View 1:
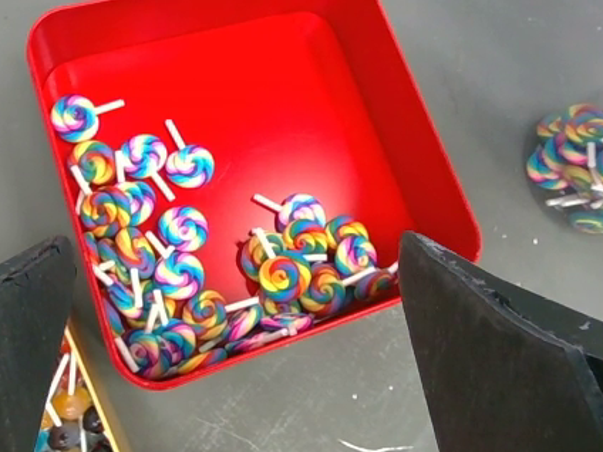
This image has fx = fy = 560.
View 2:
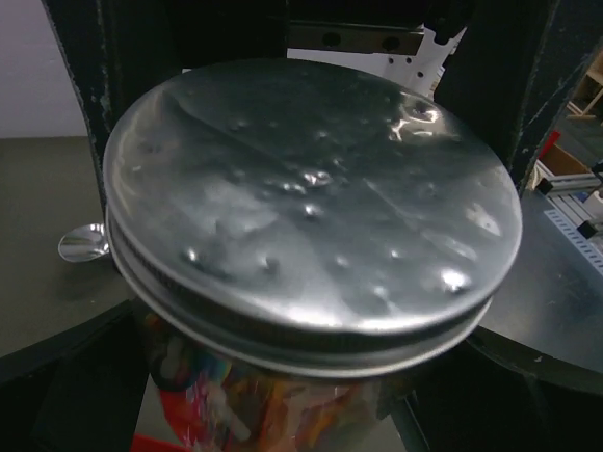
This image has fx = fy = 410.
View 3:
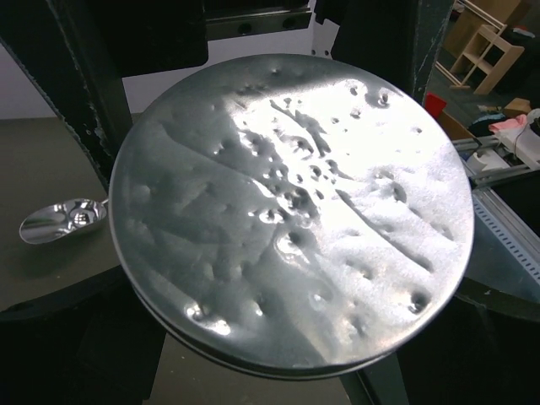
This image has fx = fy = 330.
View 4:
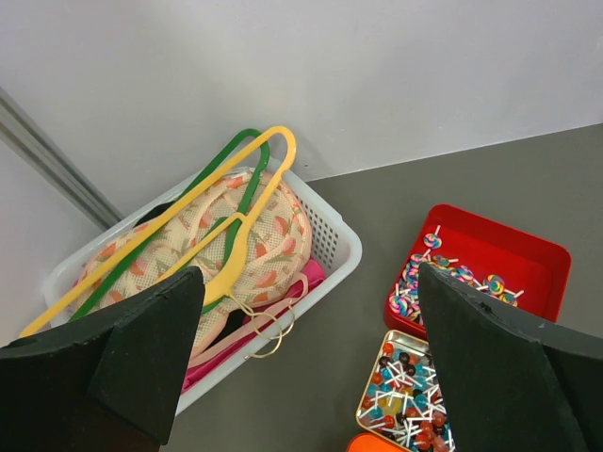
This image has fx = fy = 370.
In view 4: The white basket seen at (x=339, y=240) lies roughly 0.323 meters from the fingertips.
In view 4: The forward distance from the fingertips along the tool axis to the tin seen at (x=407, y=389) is 0.052 meters.
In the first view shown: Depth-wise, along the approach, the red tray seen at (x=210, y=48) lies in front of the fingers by 0.193 meters.
